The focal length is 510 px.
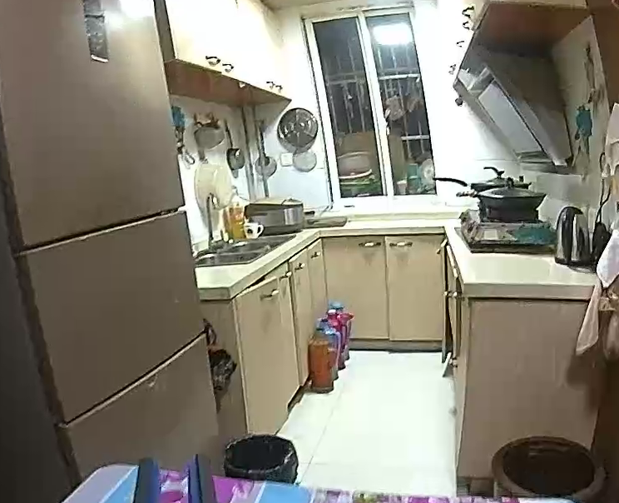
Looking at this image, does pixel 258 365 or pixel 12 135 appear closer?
pixel 12 135

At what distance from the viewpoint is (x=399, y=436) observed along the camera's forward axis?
7.307ft

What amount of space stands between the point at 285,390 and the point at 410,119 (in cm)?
217.4

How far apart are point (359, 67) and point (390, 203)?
0.997 metres

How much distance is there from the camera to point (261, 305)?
6.798 feet

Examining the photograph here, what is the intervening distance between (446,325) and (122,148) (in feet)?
7.895

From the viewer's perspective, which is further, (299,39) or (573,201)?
(299,39)

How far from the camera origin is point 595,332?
1362 millimetres

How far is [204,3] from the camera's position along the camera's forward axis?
222.8cm

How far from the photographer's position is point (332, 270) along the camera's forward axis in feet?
10.581

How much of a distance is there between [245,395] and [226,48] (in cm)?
164.8

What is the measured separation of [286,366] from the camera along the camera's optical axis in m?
2.389

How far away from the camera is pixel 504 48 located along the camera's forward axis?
2.009 meters

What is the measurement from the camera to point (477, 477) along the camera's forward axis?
5.640ft

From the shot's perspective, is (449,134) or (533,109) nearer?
(533,109)

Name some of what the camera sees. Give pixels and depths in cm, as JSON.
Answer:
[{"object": "tall fridge", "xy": [73, 201], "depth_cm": 92.9}]

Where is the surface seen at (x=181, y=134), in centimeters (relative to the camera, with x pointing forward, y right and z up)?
(270.3, -66.7, 65.5)

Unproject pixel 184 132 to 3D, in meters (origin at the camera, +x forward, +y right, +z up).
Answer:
(2.741, -0.662, 0.673)
